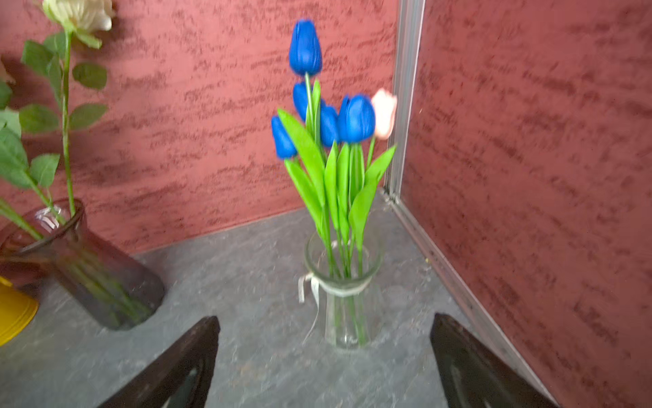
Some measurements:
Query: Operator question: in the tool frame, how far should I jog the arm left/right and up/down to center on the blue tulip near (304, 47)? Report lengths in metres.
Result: Left by 0.018m, then up by 0.111m.
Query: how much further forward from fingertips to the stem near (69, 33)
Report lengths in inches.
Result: 10.8in.
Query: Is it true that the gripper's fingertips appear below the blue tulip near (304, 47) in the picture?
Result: Yes.
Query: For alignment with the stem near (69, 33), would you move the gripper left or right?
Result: Left.
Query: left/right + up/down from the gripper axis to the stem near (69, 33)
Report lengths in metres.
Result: Left by 0.317m, then up by 0.133m.
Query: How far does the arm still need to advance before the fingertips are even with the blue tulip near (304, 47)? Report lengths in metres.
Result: 0.190m.
